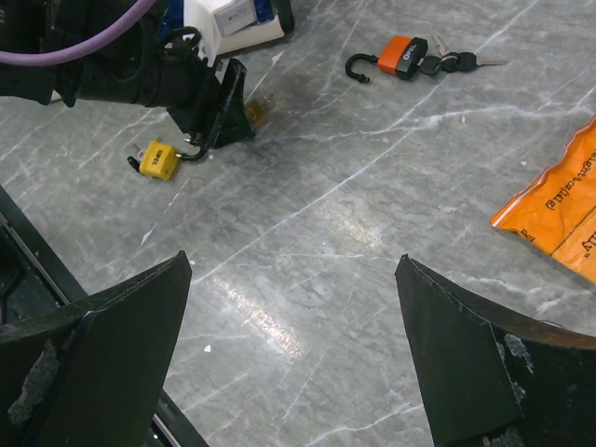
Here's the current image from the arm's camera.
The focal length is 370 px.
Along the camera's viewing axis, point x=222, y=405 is 40.0cm out.
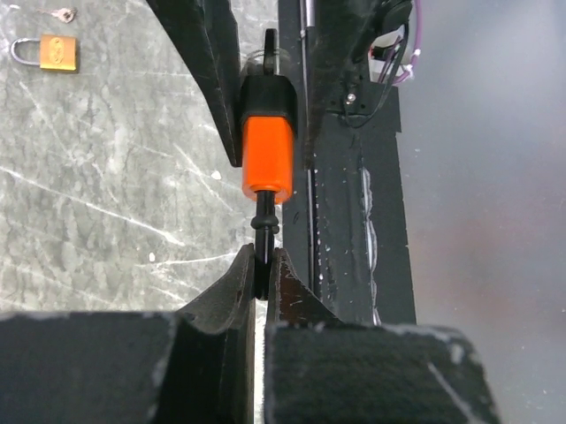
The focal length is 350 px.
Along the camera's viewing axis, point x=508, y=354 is 42.8cm out.
